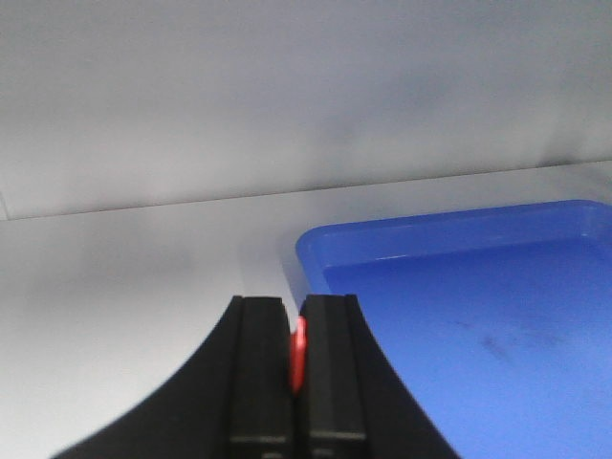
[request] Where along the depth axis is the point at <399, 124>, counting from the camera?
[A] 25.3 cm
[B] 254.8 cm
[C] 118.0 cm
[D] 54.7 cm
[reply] D
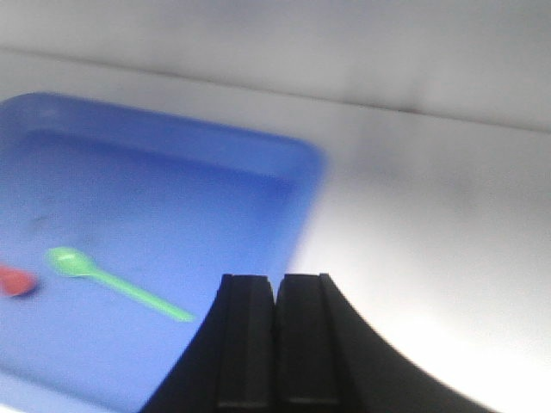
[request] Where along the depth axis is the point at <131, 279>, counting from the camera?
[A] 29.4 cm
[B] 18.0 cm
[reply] A
